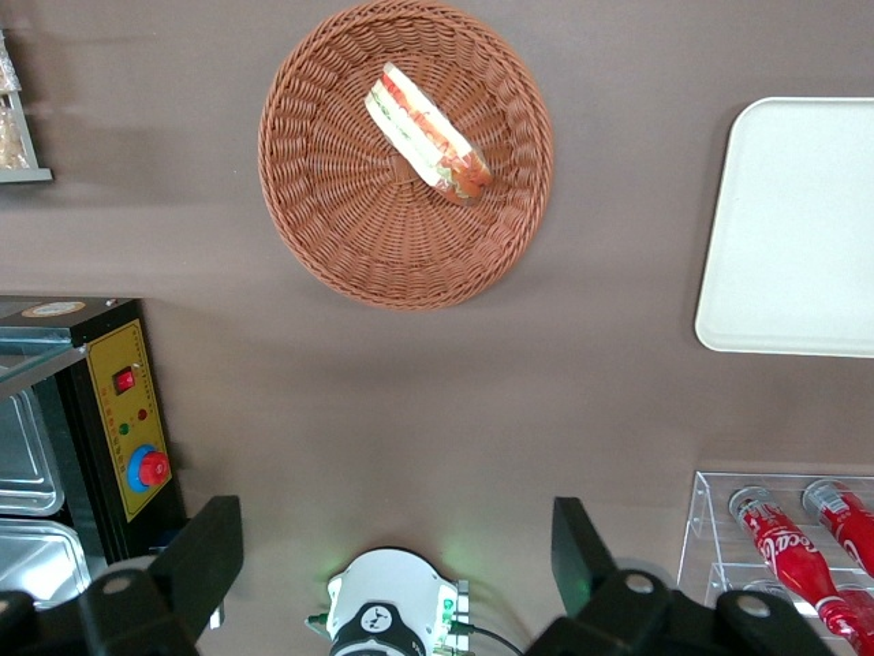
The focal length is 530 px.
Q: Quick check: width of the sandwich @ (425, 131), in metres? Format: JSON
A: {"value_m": 0.049}
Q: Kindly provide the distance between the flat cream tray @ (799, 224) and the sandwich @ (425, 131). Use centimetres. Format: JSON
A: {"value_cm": 40.6}
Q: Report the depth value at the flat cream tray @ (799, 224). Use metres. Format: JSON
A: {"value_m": 0.554}
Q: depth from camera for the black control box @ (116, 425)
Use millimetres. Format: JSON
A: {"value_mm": 612}
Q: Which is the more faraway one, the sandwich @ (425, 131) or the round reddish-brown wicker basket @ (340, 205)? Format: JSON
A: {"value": "round reddish-brown wicker basket"}
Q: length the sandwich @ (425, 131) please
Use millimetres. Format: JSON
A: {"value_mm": 141}
